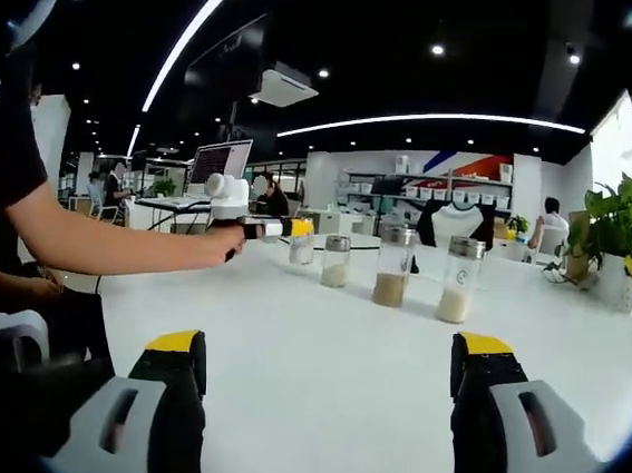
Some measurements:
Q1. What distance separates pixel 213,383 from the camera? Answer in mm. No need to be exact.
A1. 150 mm

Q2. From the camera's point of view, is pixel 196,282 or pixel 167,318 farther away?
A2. pixel 196,282

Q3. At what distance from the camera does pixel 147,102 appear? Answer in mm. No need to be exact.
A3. 2877 mm

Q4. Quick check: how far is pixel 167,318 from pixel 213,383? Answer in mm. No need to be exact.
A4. 124 mm

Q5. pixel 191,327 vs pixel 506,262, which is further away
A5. pixel 506,262

